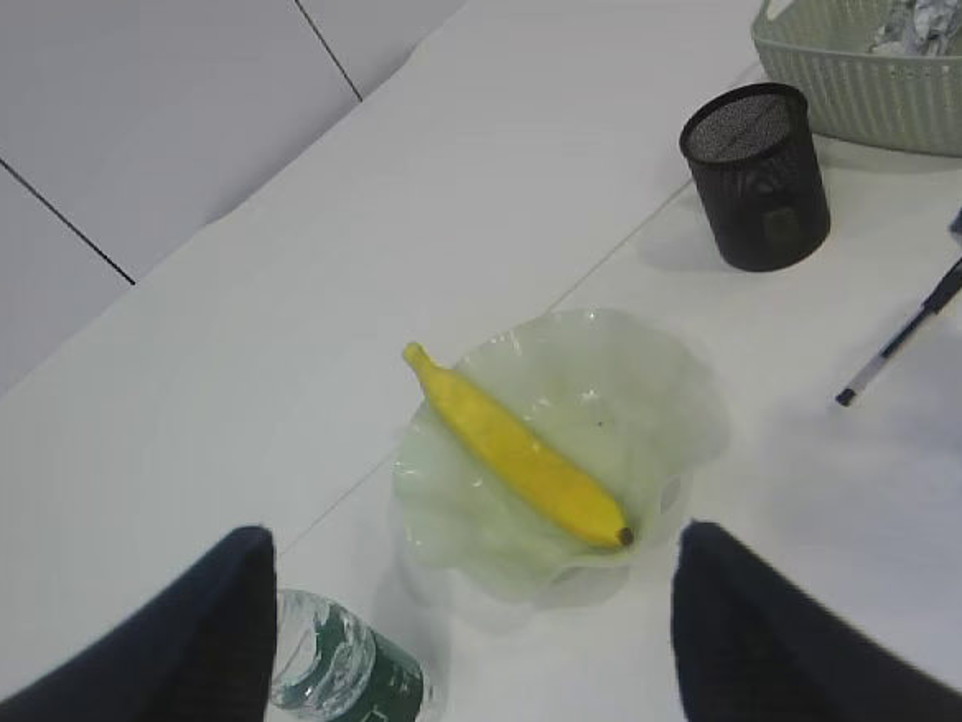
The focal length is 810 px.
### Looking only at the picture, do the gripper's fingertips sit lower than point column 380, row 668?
no

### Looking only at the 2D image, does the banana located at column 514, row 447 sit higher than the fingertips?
yes

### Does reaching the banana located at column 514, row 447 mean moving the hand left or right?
right

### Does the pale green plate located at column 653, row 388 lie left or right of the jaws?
right

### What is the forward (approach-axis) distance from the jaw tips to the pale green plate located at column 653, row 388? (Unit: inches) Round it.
16 in

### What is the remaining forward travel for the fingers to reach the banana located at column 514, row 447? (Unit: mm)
400 mm

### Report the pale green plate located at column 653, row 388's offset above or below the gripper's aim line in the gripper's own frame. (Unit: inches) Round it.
down: 5 in

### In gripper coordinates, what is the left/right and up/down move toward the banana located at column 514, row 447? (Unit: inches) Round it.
right: 1 in, then down: 7 in

